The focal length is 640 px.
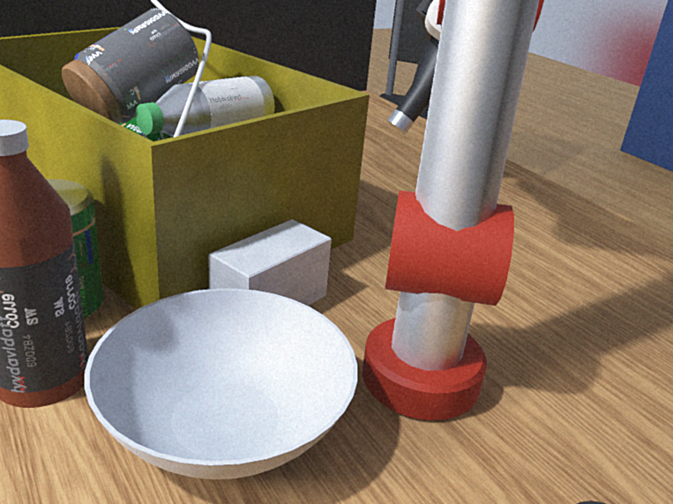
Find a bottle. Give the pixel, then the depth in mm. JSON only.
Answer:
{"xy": [27, 277], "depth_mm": 420}

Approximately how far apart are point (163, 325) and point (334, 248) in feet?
0.86

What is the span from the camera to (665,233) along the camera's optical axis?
2.64 meters

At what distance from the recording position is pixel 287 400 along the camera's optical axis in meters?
0.49

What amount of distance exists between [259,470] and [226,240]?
0.25m

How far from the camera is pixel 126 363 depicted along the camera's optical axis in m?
0.47

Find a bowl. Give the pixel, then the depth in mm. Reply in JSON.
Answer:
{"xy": [220, 381], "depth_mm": 507}

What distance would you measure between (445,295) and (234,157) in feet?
0.72

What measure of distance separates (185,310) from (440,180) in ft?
0.75

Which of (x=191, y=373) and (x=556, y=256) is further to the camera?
(x=556, y=256)

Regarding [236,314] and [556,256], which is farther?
[556,256]

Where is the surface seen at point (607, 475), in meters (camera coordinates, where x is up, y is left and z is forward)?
(-0.161, -0.195, 0.465)

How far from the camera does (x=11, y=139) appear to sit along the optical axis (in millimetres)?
395

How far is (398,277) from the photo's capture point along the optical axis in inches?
17.73

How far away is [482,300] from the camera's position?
0.46m

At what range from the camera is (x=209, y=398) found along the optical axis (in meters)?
0.49

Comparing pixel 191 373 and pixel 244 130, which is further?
pixel 244 130

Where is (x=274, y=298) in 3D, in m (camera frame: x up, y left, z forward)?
(-0.038, 0.050, 0.524)

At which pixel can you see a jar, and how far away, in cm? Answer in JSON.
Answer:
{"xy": [132, 66], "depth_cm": 62.7}

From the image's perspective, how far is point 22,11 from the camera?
928 millimetres
